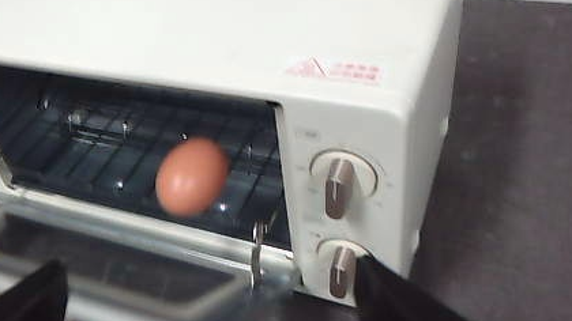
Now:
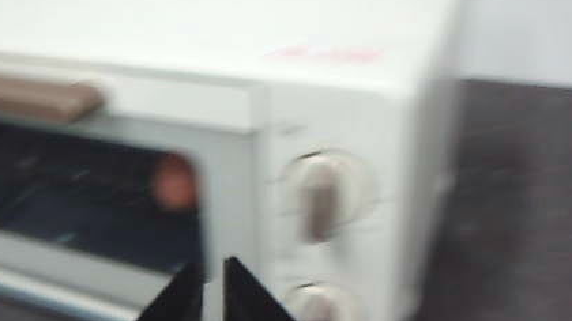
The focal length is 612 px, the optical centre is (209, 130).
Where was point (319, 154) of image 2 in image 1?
[335, 151]
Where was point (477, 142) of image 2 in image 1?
[479, 68]
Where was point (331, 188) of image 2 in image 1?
[347, 180]
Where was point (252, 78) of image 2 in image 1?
[277, 97]
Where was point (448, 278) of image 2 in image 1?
[451, 205]
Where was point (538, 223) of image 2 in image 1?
[531, 147]
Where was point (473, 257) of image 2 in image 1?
[473, 184]
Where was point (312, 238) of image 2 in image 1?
[334, 216]
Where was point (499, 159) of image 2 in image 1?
[498, 85]
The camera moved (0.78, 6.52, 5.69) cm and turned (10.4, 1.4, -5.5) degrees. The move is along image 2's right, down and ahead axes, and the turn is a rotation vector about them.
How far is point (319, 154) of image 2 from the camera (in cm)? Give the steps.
In image 1: (335, 151)
Lens distortion: small
Corrected for the turn = (335, 151) rotated by (-10.4, -1.4, 5.5) degrees = (314, 275)
Disparity in y = 275 − 154 = 121 px
Pixels from centre = 275 − 130 = 145 px
Depth = (focal length × move down − pixels from centre × move ahead) ÷ disparity = (612 × 6.52 − 145 × 5.69) ÷ 121 = (3990.24 − 825.05) ÷ 121 = 3165.19 ÷ 121 = 26.2 cm
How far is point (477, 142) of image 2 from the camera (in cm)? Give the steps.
In image 1: (479, 68)
Lens distortion: small
Corrected for the turn = (479, 68) rotated by (-10.4, -1.4, 5.5) degrees = (461, 205)
Disparity in y = 205 − 142 = 63 px
Pixels from centre = 205 − 130 = 75 px
Depth = (focal length × move down − pixels from centre × move ahead) ÷ disparity = (612 × 6.52 − 75 × 5.69) ÷ 63 = (3990.24 − 426.75) ÷ 63 = 3563.49 ÷ 63 = 56.6 cm
